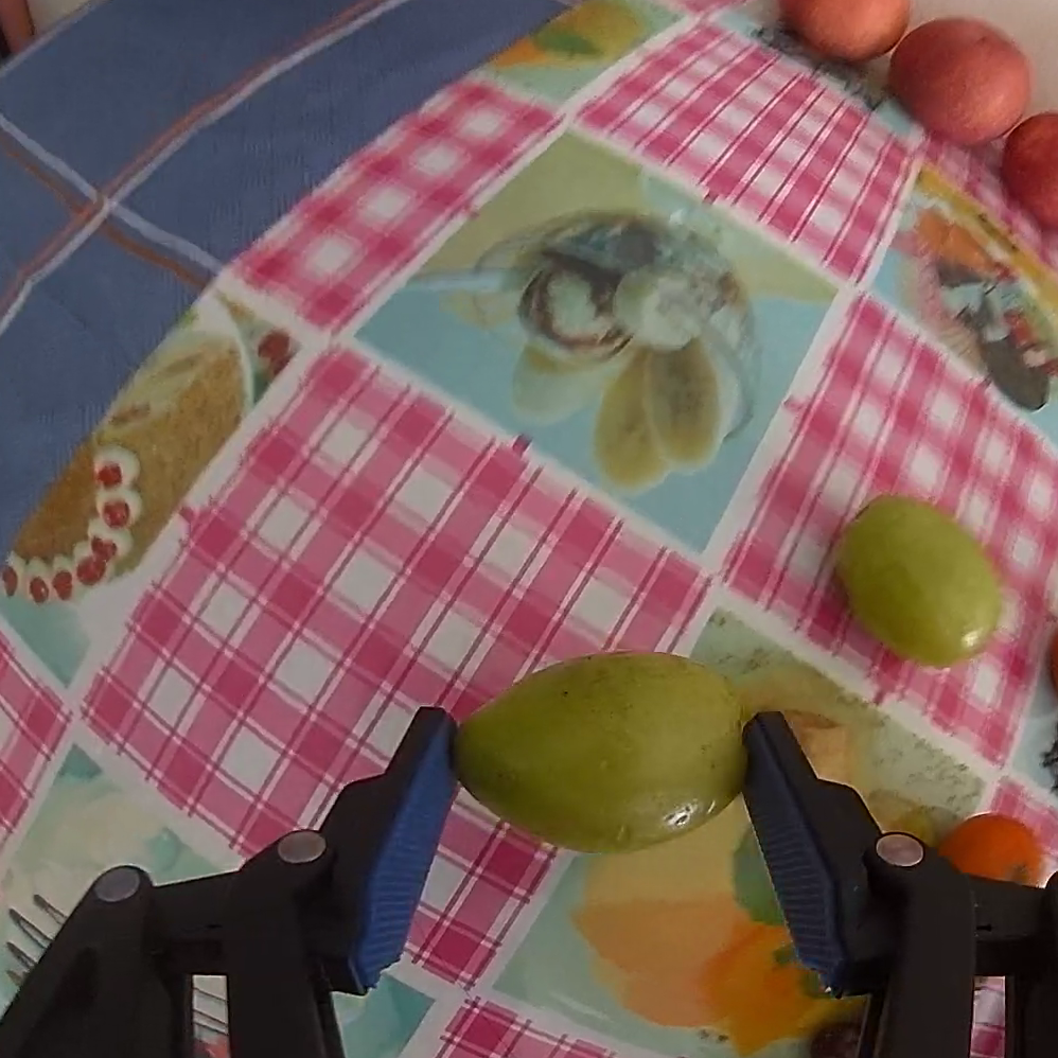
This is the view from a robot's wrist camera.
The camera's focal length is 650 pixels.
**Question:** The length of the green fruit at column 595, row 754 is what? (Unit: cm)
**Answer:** 4.9 cm.

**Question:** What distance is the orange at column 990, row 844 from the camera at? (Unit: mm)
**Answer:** 144 mm.

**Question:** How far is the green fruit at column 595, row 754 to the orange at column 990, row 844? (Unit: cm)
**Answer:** 13.0 cm.

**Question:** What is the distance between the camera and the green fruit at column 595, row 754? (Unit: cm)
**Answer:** 10.0 cm.

